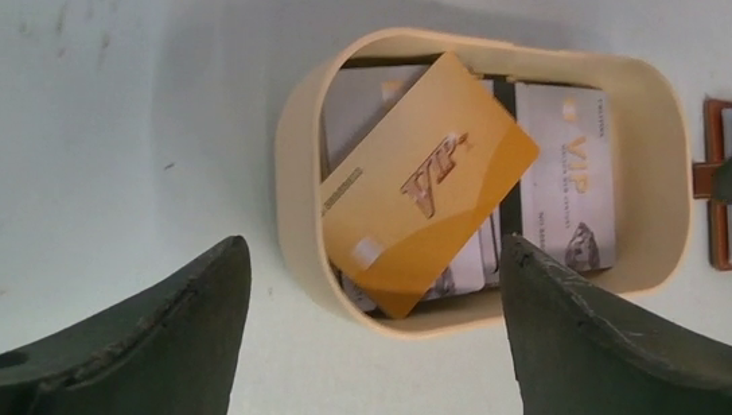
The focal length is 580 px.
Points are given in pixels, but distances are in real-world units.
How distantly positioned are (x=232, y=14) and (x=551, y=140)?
148 millimetres

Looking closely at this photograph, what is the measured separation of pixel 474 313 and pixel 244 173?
0.097m

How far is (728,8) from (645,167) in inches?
6.63

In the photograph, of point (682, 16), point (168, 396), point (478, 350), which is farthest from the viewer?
point (682, 16)

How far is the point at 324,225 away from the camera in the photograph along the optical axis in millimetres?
199

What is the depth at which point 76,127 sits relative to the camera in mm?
181

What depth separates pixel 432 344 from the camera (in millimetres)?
245

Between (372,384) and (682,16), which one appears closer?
(372,384)

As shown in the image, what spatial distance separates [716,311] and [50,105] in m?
0.364

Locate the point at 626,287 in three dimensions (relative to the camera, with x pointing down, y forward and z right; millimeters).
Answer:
(35, 255, 116)

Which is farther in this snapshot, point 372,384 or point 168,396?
point 372,384

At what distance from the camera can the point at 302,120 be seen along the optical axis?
7.28 inches

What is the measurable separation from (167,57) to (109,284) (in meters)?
0.077

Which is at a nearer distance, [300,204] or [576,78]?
[300,204]

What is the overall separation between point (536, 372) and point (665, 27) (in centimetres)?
28.9

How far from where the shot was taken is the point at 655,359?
7.2 cm

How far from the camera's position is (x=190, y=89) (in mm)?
198

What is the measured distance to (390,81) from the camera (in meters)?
0.209

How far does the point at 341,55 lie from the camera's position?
0.587 feet

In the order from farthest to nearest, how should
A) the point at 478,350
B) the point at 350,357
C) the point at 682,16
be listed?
the point at 682,16
the point at 478,350
the point at 350,357

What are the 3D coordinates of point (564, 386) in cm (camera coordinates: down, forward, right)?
(3.0, 9.7, 3.3)

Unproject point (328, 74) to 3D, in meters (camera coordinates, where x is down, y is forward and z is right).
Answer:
(-0.041, 0.176, -0.011)

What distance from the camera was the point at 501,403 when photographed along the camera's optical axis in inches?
10.37
